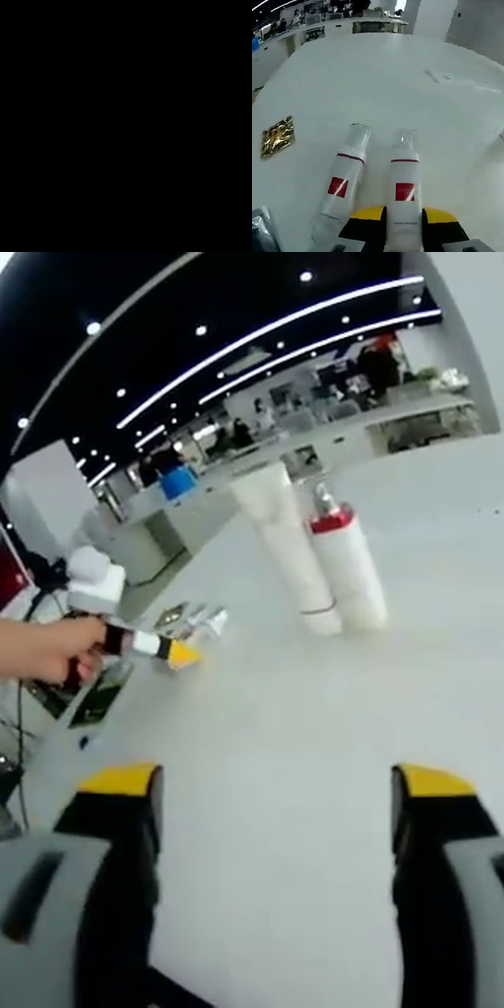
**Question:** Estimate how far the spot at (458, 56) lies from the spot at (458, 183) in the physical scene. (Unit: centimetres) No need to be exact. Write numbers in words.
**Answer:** fifty-nine centimetres

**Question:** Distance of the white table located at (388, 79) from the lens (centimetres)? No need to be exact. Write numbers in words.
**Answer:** twenty-eight centimetres

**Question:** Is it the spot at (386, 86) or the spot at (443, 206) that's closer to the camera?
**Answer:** the spot at (443, 206)

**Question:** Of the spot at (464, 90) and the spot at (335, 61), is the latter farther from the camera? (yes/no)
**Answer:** yes

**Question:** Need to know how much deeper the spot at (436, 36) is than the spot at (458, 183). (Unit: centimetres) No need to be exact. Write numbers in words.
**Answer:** one hundred eighty-six centimetres

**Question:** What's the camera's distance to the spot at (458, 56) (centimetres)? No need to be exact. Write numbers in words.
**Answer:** fifty centimetres

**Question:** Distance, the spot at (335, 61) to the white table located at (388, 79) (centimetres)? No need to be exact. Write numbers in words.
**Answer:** nineteen centimetres

